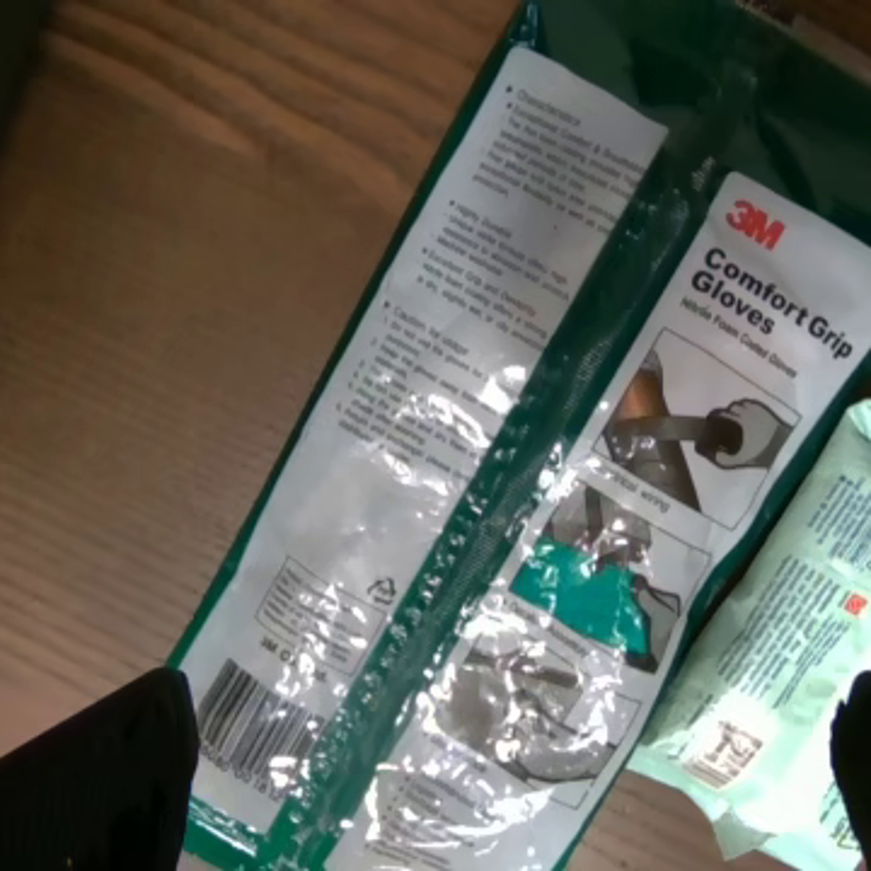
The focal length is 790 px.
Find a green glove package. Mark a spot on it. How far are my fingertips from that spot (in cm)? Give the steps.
Where the fingertips would meet: pixel (501, 715), depth ~ 9.5 cm
Green glove package: pixel (683, 226), depth ~ 21.1 cm
Forward = object depth - fingertip depth = 21.1 - 9.5 = 11.6 cm
Right of the fingertips ~ 4.8 cm
Down from the fingertips ~ -9.0 cm
Distance = sqrt(forward**2 + right**2 + down**2) = sqrt(11.6**2 + 4.8**2 + (-9.0)**2) = 15.4 cm
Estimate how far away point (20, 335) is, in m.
0.239
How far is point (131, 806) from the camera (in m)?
0.081
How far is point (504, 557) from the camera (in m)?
0.224
